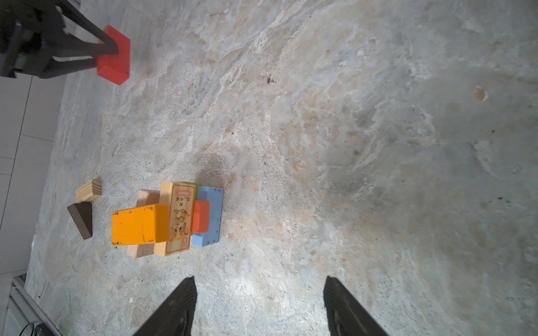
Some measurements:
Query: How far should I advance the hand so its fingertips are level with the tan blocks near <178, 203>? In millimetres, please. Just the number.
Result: 83
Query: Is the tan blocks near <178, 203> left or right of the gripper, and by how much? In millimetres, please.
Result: left by 71
